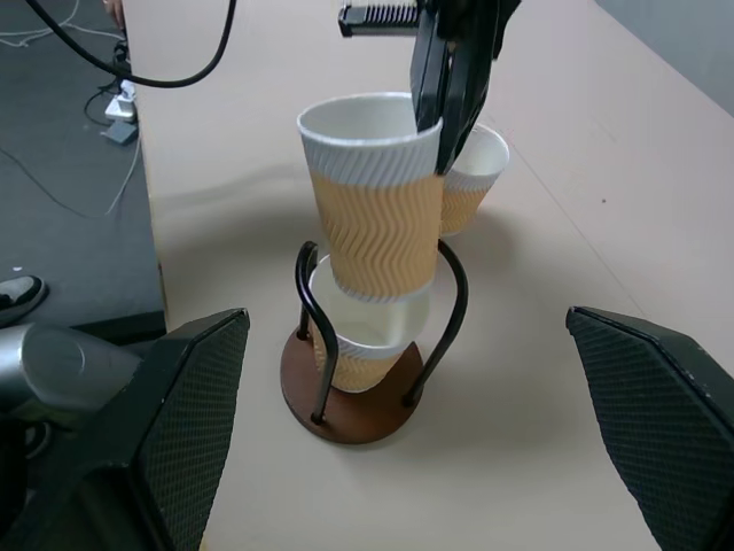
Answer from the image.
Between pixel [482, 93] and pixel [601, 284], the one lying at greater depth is pixel [601, 284].
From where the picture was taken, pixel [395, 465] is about 29.9 centimeters away.
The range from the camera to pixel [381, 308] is 23.5 centimeters.
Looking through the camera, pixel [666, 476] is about 7.0 centimeters away.
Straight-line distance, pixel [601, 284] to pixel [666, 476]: 39.6 centimeters.
